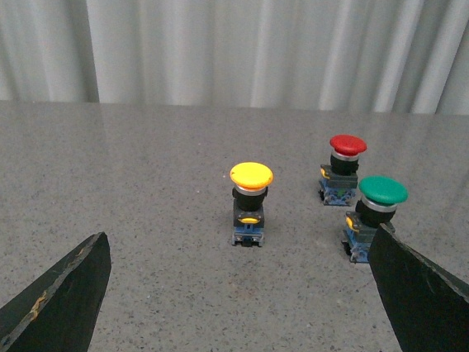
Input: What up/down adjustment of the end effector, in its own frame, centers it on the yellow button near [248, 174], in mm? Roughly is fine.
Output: 84 millimetres down.
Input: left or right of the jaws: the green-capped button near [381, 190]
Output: Right.
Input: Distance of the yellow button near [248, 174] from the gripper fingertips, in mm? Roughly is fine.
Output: About 197 millimetres.
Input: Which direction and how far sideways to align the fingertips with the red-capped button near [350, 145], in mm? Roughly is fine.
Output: 145 millimetres to the right.
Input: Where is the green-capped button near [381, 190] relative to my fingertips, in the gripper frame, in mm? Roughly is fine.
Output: 137 millimetres to the right, 83 millimetres down, 148 millimetres forward.
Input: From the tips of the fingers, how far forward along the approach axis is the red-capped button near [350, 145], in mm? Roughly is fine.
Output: About 236 millimetres.
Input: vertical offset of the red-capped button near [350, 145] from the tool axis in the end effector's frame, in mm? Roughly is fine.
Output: 84 millimetres down.
